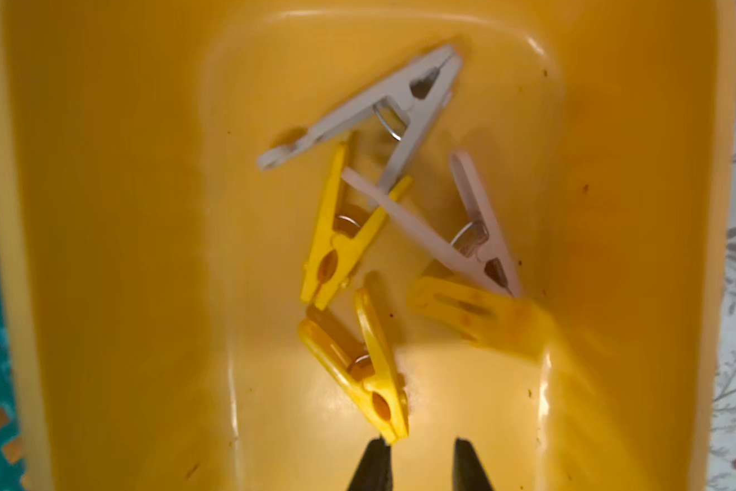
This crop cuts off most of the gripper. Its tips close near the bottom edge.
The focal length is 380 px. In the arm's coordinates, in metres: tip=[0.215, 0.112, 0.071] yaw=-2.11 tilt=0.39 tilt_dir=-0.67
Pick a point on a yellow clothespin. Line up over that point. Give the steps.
Yellow clothespin: at (336, 251)
Where the gripper would land: (414, 368)
Gap right in the picture: about -0.029 m
Gap up in the picture: about 0.047 m
Picture right, in the arm's axes = (cos(yaw), sin(yaw)) = (cos(-2.11), sin(-2.11)) = (-0.513, -0.858)
Picture up, in the arm's axes = (-sin(yaw), cos(yaw)) = (0.858, -0.513)
Move = gap right * picture right + gap up * picture up = -0.029 * (-0.513, -0.858) + 0.047 * (0.858, -0.513) = (0.055, 0.001) m
Target = tip + move = (0.215, 0.112) + (0.055, 0.001) = (0.270, 0.113) m
Distance to move = sqrt(0.055^2 + 0.001^2) = 0.055 m
Lined up before the move (within 0.02 m)? 0.055 >= 0.02, so no
